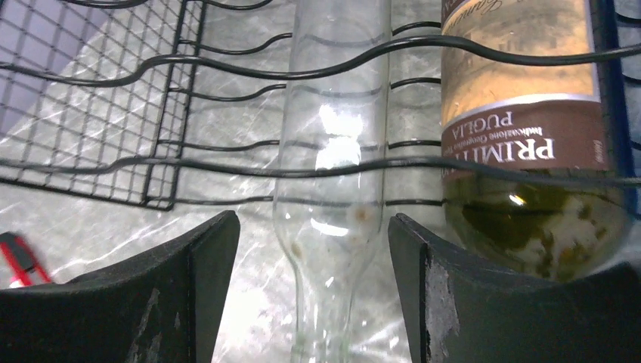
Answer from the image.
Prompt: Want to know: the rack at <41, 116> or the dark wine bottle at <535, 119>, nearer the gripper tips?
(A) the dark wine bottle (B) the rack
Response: (A) the dark wine bottle

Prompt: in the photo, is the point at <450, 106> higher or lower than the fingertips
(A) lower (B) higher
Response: (B) higher

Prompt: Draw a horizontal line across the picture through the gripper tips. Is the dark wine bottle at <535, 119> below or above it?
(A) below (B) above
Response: (B) above

